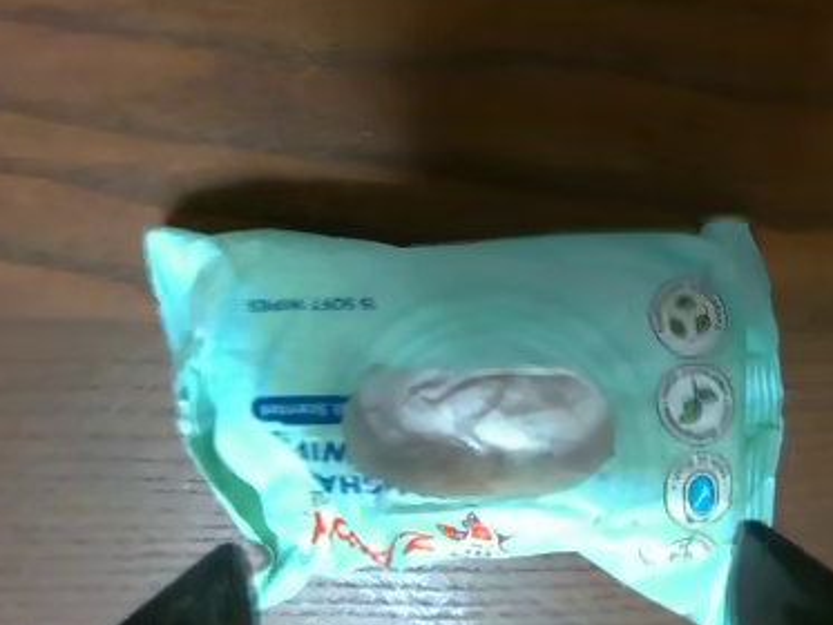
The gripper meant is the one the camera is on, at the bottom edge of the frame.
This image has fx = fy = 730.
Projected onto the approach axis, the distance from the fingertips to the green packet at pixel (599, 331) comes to 43 mm.
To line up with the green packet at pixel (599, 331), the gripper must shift right.
